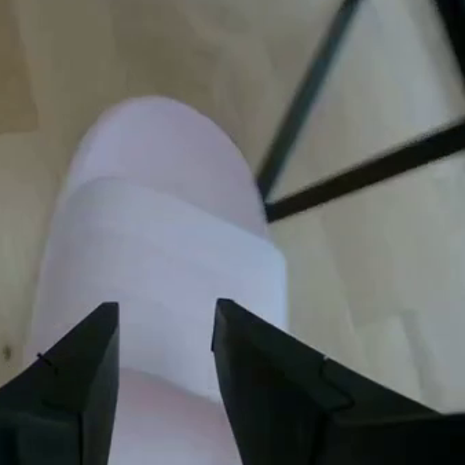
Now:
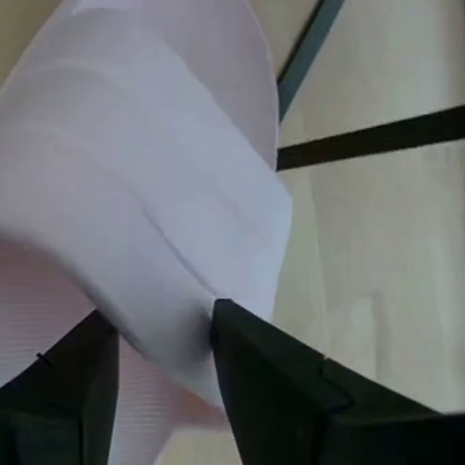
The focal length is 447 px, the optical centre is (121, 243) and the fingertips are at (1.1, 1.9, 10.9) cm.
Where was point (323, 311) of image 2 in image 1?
[352, 332]
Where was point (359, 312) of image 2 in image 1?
[391, 332]
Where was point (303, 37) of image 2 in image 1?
[296, 101]
